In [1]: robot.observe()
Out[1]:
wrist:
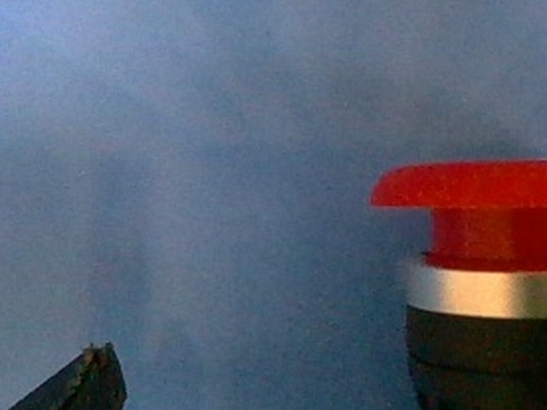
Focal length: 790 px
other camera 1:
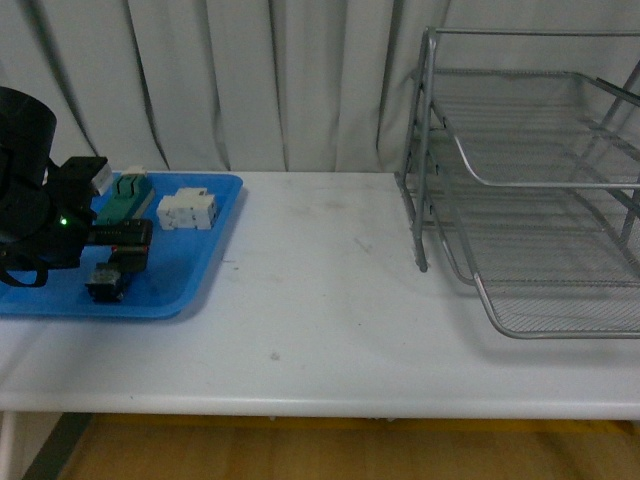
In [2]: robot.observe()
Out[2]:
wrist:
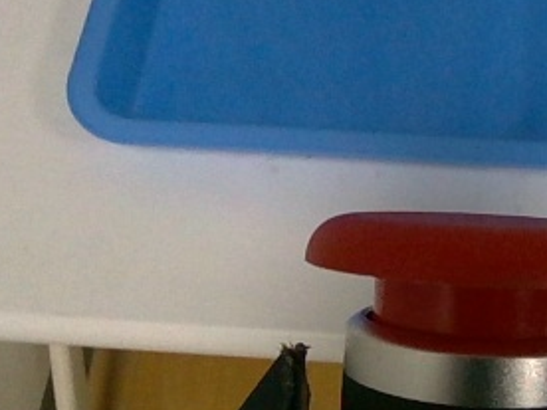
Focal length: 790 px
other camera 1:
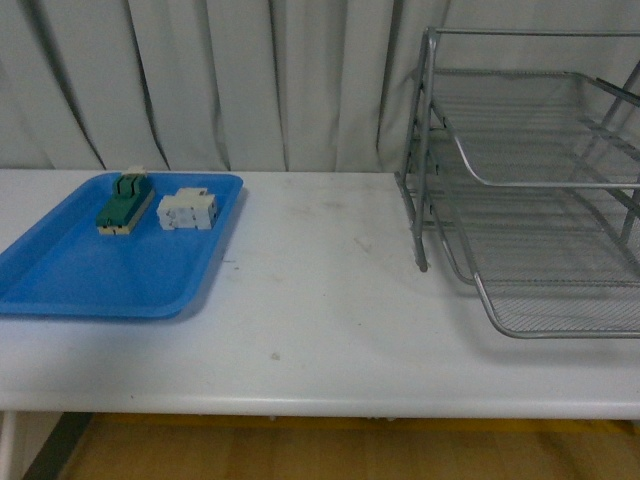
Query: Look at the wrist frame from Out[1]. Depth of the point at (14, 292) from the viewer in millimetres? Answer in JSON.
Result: {"estimate_mm": 135}
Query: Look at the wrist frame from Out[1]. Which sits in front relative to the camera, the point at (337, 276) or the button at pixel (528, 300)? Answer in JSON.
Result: {"estimate": "button at pixel (528, 300)"}
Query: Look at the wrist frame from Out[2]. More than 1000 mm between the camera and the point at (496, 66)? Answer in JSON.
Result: {"estimate": false}
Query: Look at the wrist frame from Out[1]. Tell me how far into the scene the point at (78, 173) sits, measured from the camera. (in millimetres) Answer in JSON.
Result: {"estimate_mm": 135}
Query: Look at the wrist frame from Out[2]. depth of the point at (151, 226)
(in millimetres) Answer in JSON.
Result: {"estimate_mm": 389}
